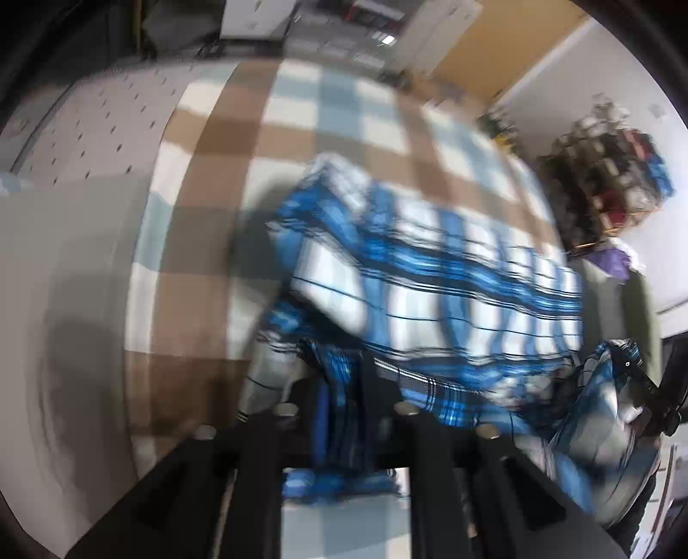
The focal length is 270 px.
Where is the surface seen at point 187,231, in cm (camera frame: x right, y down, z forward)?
(-12.4, -4.8, 18.1)

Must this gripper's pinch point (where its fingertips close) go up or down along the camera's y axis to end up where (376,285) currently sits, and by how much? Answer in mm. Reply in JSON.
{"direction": "up", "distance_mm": 40}

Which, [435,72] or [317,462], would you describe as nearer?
[317,462]

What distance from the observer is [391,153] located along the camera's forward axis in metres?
0.290

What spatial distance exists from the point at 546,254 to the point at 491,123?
140.4 centimetres

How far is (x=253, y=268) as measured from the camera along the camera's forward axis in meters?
0.196

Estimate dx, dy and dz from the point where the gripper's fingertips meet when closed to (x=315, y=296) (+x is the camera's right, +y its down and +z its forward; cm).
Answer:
(-1.6, -3.3, 1.9)

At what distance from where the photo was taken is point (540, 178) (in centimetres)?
112.4

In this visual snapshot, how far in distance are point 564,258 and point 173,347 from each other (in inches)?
25.94

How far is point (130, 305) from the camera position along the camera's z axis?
150 mm

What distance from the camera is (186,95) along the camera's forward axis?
205 millimetres

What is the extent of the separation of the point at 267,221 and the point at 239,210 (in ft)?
0.085

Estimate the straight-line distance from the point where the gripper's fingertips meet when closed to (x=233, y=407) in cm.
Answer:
9.7

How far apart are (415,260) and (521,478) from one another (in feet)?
0.645

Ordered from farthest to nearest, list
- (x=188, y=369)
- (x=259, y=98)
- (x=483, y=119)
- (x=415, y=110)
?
1. (x=483, y=119)
2. (x=415, y=110)
3. (x=259, y=98)
4. (x=188, y=369)

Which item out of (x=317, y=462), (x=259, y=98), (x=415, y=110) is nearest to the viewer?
(x=317, y=462)

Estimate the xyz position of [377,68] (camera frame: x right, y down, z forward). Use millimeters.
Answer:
(152, -1014, 874)

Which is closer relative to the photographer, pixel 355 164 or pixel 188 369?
pixel 188 369

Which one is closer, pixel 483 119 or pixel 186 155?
pixel 186 155

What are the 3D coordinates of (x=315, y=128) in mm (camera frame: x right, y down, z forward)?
(-32, -184, 256)

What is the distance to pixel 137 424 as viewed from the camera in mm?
131

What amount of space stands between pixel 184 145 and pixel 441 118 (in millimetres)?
405

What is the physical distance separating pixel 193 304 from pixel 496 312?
0.286 m

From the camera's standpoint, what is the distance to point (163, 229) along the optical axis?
17.2 cm

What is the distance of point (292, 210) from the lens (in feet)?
0.532

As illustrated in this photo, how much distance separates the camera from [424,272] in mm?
228

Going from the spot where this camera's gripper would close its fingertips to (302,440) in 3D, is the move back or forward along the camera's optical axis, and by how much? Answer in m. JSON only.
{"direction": "back", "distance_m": 0.064}
